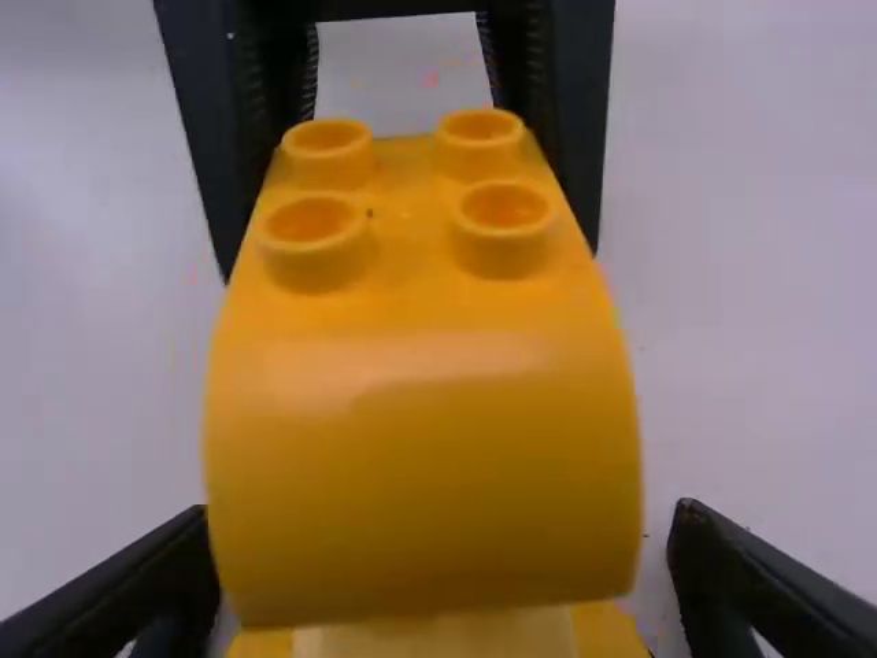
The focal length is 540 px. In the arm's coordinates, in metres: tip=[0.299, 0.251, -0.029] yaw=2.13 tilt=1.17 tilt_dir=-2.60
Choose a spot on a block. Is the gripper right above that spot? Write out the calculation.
Block: pixel (425, 466)
Spot straight below the gripper: (444, 532)
Offset right in the picture ≈ -0.003 m
Offset up in the picture ≈ -0.017 m (measured parallel to the ground, though from here the point appears above the landing spot)
Picture right, in the arm's axes = (cos(yaw), sin(yaw)) = (cos(2.13), sin(2.13)) = (-0.531, 0.848)
Picture up, in the arm's axes = (-sin(yaw), cos(yaw)) = (-0.848, -0.531)
Move = offset right · picture right + offset up · picture up = -0.003 · (-0.531, 0.848) + (-0.017) · (-0.848, -0.531) = (0.016, 0.006) m
Goal = tip + move = (0.299, 0.251) + (0.016, 0.006) = (0.315, 0.257) m
Length of the move = √(0.016² + 0.006²) = 0.017 m
Lined up (within 0.02 m)? 0.017 < 0.02, so yes
